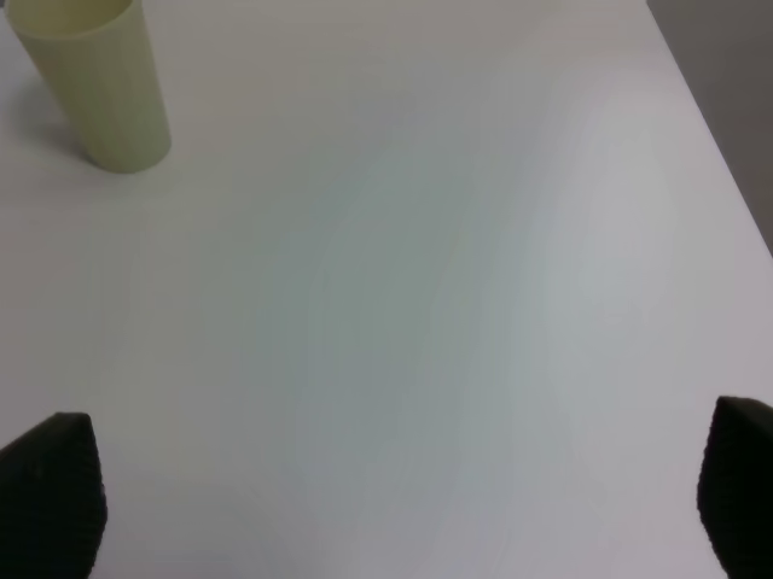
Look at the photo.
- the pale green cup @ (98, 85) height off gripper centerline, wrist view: Up: 1 inch.
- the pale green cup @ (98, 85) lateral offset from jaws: Left: 5 inches.
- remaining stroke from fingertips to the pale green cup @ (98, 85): 11 inches.
